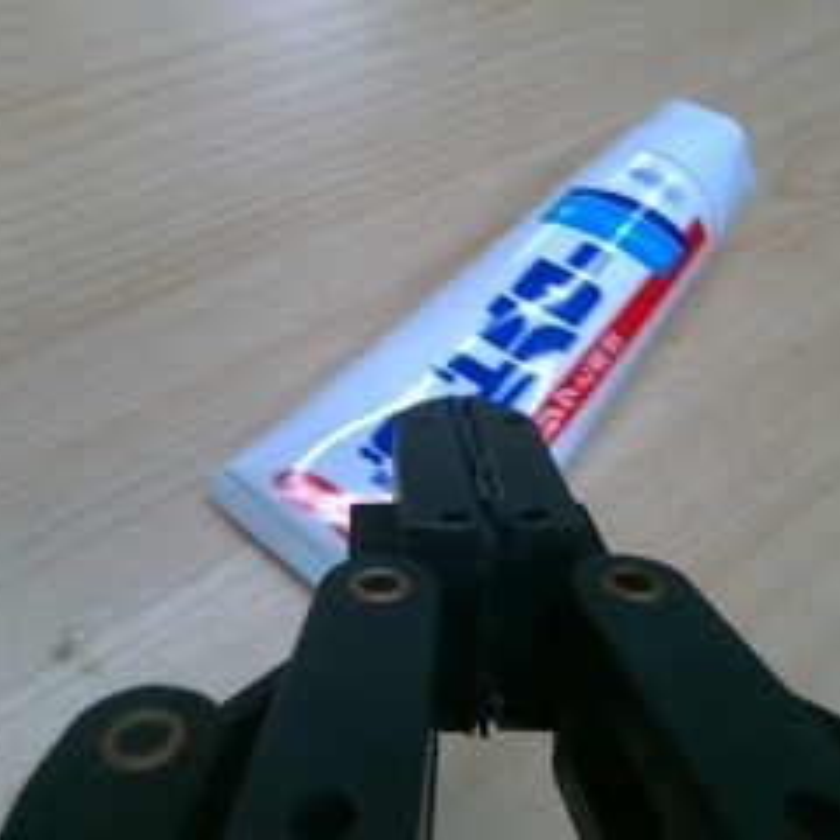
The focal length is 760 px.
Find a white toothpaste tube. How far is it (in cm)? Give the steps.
Position in the image: (530, 337)
Edge pixels: (451, 282), (581, 438)
Span in pixels = sqrt((581 - 451)^2 + (438 - 282)^2) = 203 px
Real span ≈ 5.1 cm
Distance from the camera = focal length * real span / span in pixels = 760 * 5.1 / 203 = 19.1 cm
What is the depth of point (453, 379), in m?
0.179
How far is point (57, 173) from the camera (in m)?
0.204
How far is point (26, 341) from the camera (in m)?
0.179
